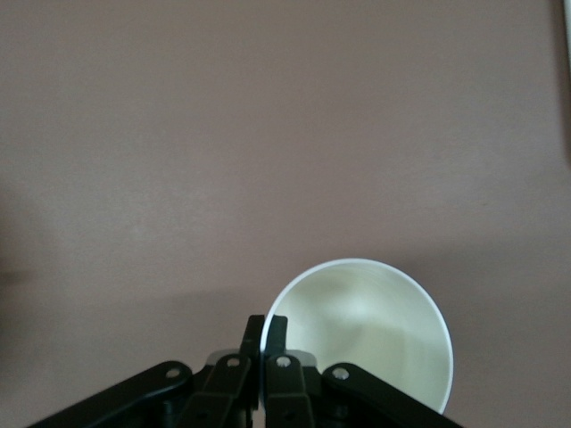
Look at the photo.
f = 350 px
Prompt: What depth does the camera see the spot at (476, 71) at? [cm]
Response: 34.7 cm

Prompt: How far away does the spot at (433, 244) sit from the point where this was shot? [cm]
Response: 33.7 cm

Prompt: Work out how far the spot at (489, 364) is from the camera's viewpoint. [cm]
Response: 33.2 cm

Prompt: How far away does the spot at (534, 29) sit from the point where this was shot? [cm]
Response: 35.1 cm

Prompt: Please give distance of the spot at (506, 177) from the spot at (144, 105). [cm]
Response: 36.5 cm

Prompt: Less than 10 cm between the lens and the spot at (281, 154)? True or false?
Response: false

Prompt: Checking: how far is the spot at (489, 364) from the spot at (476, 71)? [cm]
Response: 29.1 cm

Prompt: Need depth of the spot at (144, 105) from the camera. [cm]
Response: 33.6 cm

